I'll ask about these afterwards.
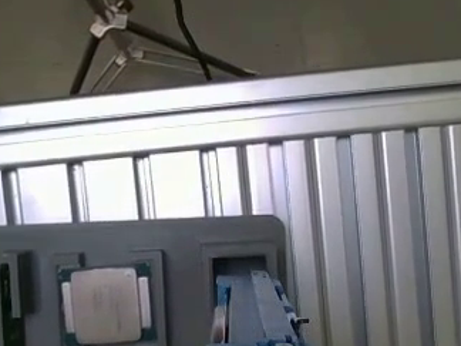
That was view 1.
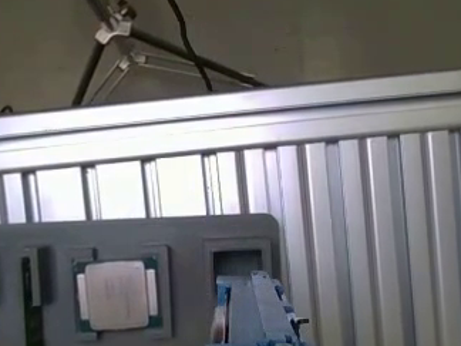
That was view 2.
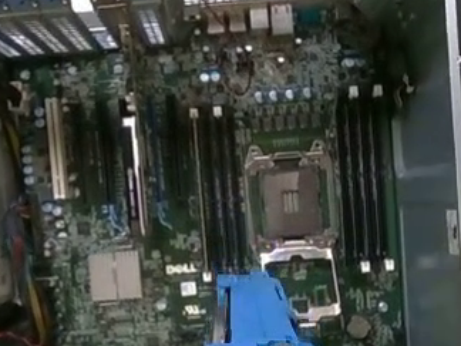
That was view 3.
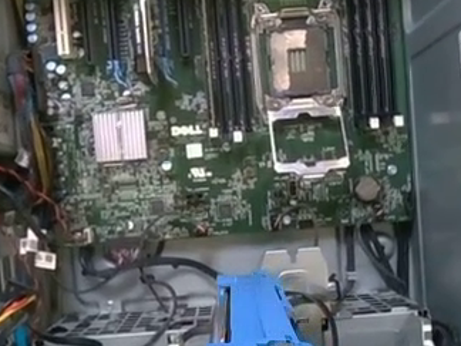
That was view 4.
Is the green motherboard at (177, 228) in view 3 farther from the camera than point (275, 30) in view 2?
No.
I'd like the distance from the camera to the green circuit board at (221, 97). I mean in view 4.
49.4 cm.
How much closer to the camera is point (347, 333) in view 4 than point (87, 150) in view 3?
8.0 cm.
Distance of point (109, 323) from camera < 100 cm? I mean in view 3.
Yes.
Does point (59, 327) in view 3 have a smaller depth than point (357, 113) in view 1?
No.
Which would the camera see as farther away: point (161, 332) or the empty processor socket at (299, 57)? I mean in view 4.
The empty processor socket at (299, 57).
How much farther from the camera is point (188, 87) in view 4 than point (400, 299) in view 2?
13.1 cm.
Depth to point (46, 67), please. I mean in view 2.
118.1 cm.
